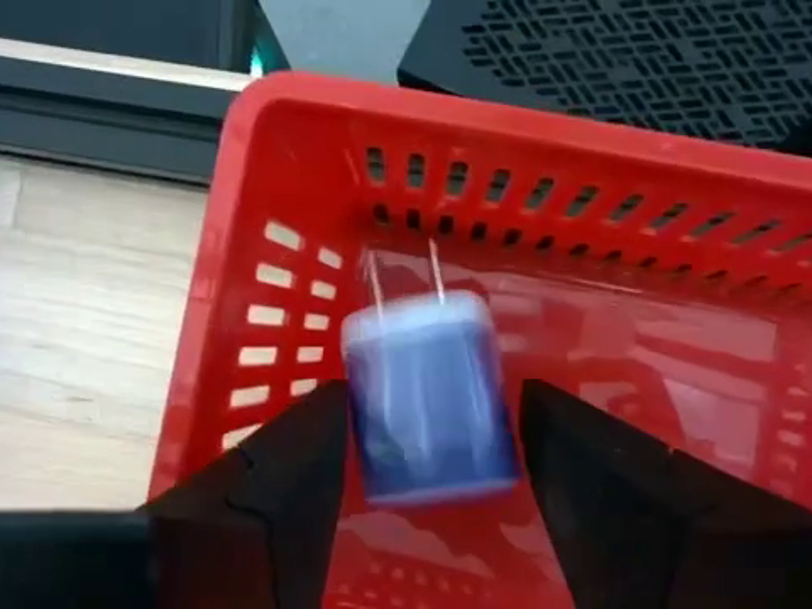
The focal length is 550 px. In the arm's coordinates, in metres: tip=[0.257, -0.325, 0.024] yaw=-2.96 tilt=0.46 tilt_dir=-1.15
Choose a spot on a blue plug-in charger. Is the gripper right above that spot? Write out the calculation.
Blue plug-in charger: at (430, 396)
Going straight down, the gripper lands at: (432, 399)
Error right in the picture ≈ 0.000 m
Error up in the picture ≈ 0.001 m
Picture right, in the arm's axes = (cos(yaw), sin(yaw)) = (cos(-2.96), sin(-2.96)) = (-0.984, -0.181)
Picture up, in the arm's axes = (-sin(yaw), cos(yaw)) = (0.181, -0.984)
Move = error right × picture right + error up × picture up = 0.000 × (-0.984, -0.181) + 0.001 × (0.181, -0.984) = (0.000, -0.001) m
Goal = tip + move = (0.257, -0.325) + (0.000, -0.001) = (0.257, -0.326) m
Distance to move = √(0.000² + (-0.001)²) = 0.001 m
Lined up (within 0.02 m)? 0.001 < 0.02, so yes
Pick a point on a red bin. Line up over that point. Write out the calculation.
Red bin: at (784, 252)
Going straight down, the gripper lands at: (432, 399)
Error right in the picture ≈ 0.063 m
Error up in the picture ≈ 0.027 m
Picture right, in the arm's axes = (cos(yaw), sin(yaw)) = (cos(-2.96), sin(-2.96)) = (-0.984, -0.181)
Picture up, in the arm's axes = (-sin(yaw), cos(yaw)) = (0.181, -0.984)
Move = error right × picture right + error up × picture up = 0.063 × (-0.984, -0.181) + 0.027 × (0.181, -0.984) = (-0.057, -0.038) m
Goal = tip + move = (0.257, -0.325) + (-0.057, -0.038) = (0.200, -0.363) m
Distance to move = √((-0.057)² + (-0.038)²) = 0.069 m
Already lined up (within 0.02 m)? 0.069 ≥ 0.02, so no
